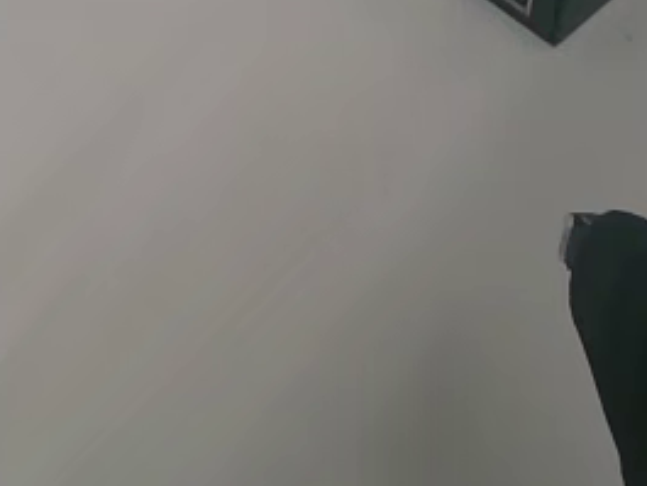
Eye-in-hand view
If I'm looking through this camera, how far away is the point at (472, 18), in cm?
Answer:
20.9 centimeters
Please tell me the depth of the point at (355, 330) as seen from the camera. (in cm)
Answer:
17.3 centimeters
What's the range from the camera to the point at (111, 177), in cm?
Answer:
19.5 centimeters
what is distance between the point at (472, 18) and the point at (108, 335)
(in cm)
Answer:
10.2 centimeters
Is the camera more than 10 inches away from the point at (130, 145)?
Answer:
no
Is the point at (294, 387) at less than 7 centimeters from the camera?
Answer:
no
